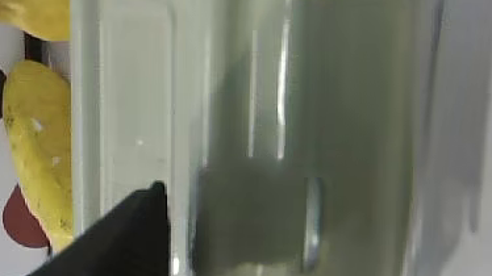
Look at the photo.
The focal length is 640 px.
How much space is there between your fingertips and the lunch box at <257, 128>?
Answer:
around 25 mm
